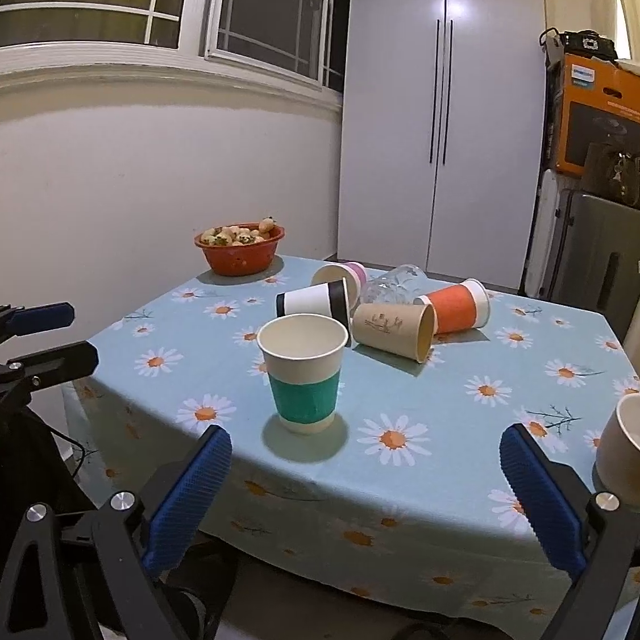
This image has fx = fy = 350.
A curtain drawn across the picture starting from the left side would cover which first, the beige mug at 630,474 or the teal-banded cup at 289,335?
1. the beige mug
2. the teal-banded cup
2. the teal-banded cup

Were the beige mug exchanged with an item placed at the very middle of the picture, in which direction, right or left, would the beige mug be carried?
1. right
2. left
2. left

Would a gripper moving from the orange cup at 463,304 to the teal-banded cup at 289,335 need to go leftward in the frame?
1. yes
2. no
1. yes

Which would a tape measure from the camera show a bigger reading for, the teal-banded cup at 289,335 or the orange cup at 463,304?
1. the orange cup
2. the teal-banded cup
1. the orange cup

